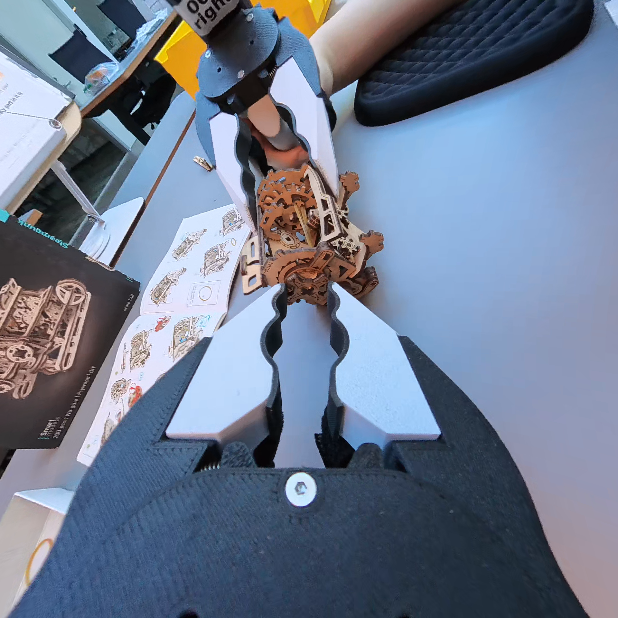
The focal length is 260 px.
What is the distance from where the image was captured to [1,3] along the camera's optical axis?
296.2 cm

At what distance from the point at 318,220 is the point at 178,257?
0.241 m

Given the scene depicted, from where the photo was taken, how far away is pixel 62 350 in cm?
27.3

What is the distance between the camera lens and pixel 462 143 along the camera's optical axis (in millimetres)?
207

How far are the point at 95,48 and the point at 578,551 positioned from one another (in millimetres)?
3739

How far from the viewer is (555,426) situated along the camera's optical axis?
0.116 metres

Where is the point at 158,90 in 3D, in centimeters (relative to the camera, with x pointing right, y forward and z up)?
(-134.5, 232.2, 195.9)

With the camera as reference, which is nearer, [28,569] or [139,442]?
[139,442]

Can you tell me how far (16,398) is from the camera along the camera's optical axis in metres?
0.245

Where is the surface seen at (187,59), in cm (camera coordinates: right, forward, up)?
(-21.4, 45.7, 43.9)

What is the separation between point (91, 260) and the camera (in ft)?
0.964

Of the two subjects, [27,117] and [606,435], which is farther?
[27,117]

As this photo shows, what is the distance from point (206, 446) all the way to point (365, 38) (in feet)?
1.194

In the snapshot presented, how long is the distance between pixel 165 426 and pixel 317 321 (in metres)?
0.140

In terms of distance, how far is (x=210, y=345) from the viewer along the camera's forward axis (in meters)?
0.091

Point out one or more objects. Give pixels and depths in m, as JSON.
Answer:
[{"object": "grey counter", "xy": [485, 267], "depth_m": 0.159}, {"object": "wooden model", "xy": [309, 234], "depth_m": 0.157}, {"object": "instruction booklet", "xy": [197, 260], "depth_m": 0.299}]

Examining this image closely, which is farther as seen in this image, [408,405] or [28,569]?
[28,569]

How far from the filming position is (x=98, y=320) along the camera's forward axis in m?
0.299
